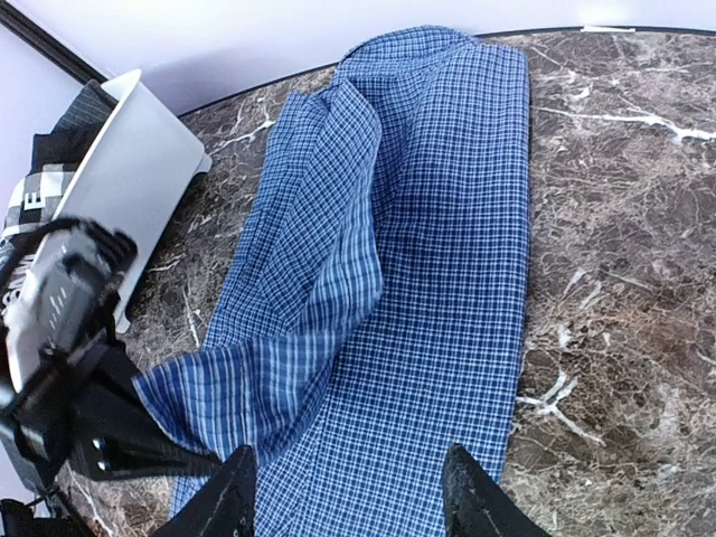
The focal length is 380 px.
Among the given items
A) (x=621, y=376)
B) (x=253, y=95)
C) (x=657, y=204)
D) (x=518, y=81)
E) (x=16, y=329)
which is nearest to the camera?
(x=16, y=329)

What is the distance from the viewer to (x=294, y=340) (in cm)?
17.6

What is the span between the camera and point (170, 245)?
481 mm

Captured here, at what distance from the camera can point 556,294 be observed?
240 mm

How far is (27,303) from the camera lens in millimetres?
116

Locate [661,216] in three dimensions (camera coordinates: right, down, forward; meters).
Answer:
(0.232, -0.039, 0.216)

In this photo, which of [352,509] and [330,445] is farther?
[330,445]

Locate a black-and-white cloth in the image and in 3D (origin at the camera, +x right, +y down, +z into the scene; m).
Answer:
(39, 185), at (-0.441, -0.120, 0.416)

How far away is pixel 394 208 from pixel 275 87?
322mm

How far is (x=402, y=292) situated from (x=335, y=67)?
0.337 metres

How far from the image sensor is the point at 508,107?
289mm

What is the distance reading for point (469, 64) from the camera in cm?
31.1

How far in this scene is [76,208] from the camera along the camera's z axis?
34.7 cm

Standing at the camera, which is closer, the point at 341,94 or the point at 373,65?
the point at 341,94

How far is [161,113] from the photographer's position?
1.341 feet

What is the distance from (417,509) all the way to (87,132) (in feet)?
2.039

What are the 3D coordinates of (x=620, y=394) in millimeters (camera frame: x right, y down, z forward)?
(175, 81, 195)

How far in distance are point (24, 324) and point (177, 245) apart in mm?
366
